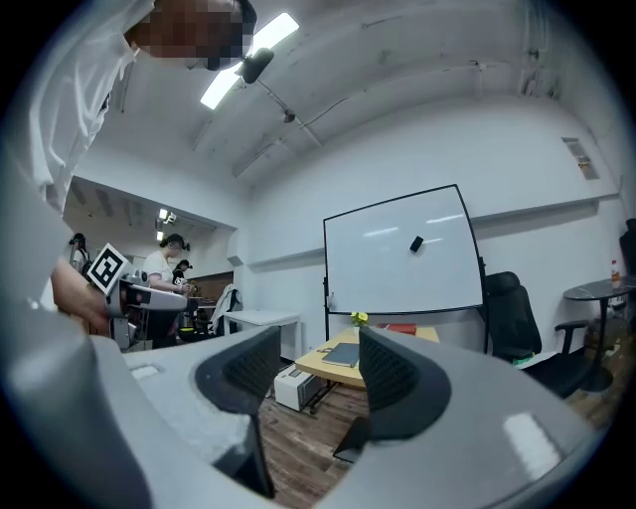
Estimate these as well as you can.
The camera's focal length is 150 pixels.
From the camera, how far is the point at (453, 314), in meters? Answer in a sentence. From the lens, the point at (453, 314) is about 0.966 m away.
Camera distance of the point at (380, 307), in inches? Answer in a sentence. Along the camera's viewing axis, the point at (380, 307) is 42.5 in out.
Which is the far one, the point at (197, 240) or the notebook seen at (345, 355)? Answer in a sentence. Between the notebook seen at (345, 355) and the point at (197, 240), the one that lies farther from the camera is the point at (197, 240).
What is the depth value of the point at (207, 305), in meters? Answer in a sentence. The camera sees the point at (207, 305) at a depth of 2.583 m.
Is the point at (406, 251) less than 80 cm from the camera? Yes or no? no
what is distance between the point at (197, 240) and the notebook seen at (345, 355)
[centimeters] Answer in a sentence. A string stretched from the point at (197, 240) to the notebook seen at (345, 355) would measure 634.5 cm.
